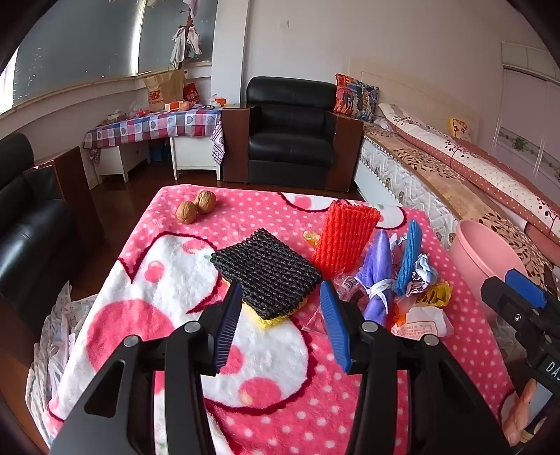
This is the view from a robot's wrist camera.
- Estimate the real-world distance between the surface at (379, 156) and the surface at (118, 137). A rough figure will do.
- 1.84 m
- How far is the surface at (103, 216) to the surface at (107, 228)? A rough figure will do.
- 0.20 m
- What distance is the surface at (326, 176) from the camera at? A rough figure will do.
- 1.43 m
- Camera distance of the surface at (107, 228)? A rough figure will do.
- 1.00 m
